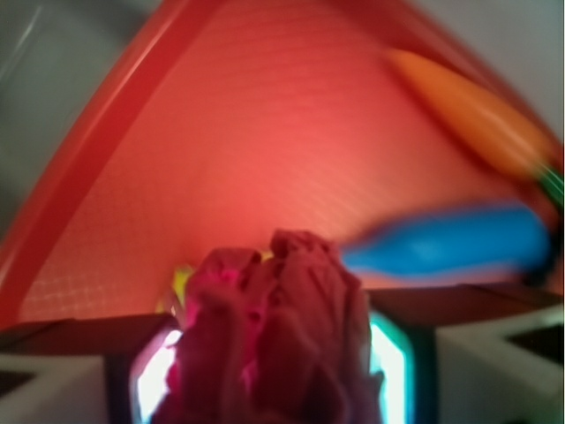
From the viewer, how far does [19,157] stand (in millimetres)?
147

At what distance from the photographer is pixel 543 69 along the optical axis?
5.85 inches

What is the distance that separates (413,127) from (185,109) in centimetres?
11.7

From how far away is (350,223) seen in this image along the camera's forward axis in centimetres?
15.1

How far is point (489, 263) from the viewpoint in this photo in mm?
137

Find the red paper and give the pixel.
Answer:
[274,336]

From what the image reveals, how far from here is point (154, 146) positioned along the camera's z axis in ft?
0.476

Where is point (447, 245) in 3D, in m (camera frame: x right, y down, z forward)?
(0.084, 0.013, 0.133)

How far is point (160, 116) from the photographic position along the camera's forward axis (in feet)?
0.472

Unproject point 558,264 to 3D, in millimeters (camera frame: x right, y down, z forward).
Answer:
(170, 28, 153)

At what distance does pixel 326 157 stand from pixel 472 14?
117mm

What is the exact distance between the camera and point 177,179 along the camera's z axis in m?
0.147

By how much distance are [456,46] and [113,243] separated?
0.689 feet

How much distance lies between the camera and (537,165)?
0.142 m
